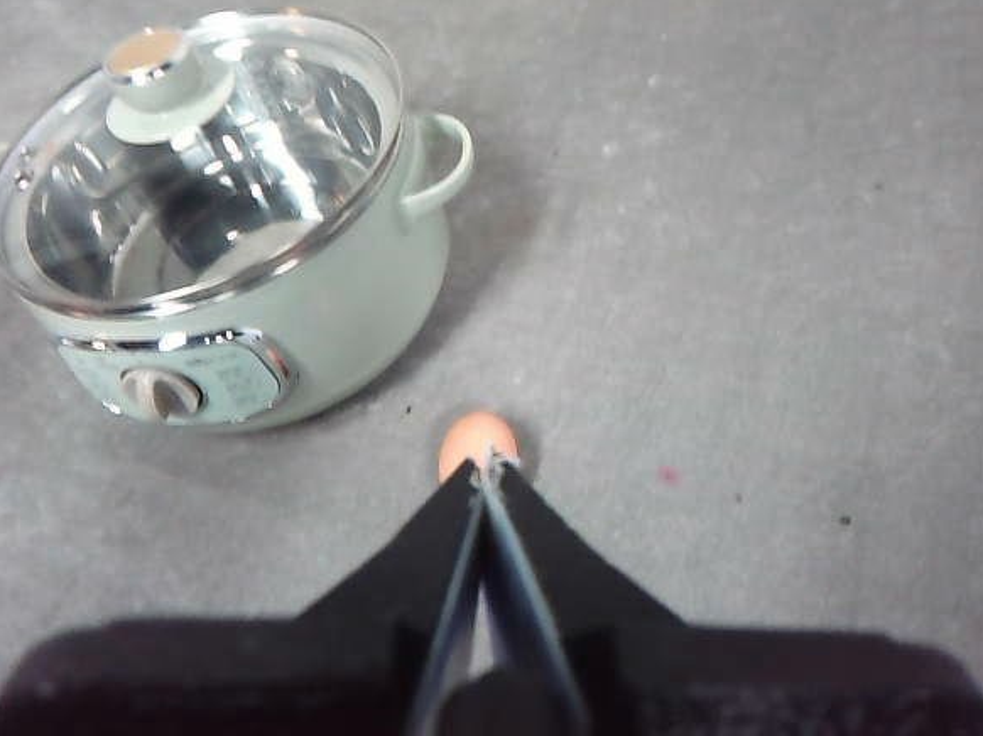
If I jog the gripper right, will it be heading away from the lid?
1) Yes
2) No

1

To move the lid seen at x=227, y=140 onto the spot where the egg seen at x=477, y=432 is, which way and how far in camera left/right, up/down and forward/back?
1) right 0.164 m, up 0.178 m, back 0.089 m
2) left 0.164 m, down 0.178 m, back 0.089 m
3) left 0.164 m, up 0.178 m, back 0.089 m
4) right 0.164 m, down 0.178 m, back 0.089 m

4

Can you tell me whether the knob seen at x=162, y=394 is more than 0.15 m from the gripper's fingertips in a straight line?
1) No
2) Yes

2

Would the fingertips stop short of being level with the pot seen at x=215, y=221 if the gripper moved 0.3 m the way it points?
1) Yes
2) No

1

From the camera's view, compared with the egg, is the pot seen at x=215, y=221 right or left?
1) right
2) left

2

